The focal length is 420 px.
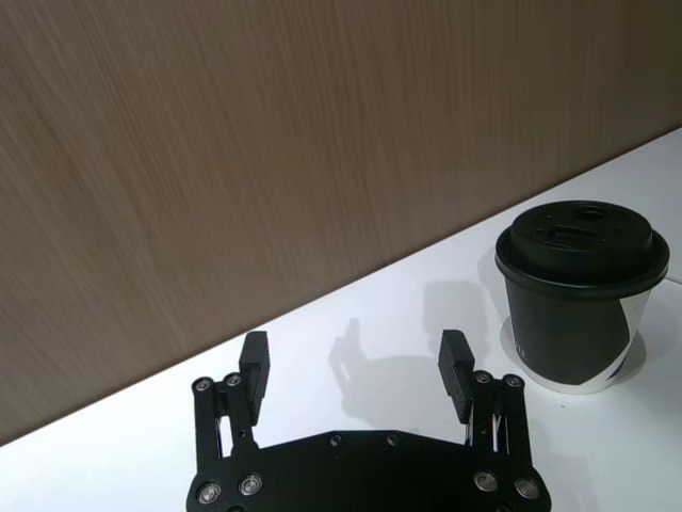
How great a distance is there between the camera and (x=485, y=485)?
107mm

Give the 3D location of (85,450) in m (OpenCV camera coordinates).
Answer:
(-0.194, 0.147, 0.316)

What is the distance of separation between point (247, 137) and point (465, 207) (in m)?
0.263

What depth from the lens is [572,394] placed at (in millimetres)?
268

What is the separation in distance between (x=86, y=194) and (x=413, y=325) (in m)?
0.276

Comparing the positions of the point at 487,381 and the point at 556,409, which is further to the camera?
the point at 556,409

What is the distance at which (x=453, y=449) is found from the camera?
0.116 m

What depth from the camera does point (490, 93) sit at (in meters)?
0.435

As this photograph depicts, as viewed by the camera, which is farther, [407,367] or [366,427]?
[407,367]

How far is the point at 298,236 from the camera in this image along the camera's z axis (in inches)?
15.60

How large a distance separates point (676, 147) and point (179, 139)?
62.8cm

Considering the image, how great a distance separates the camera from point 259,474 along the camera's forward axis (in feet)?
0.364

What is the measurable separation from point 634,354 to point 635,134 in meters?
0.429

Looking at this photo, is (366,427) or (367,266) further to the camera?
(367,266)

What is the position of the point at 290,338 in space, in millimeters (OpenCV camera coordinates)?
(-45, 73, 382)

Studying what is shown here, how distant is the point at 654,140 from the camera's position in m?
0.597

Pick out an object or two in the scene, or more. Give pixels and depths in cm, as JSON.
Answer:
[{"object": "white table", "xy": [117, 453], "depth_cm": 30.7}, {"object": "black cup", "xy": [580, 294], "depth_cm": 21.6}, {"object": "wooden wall", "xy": [266, 140], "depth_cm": 34.8}]

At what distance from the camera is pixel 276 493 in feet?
0.348
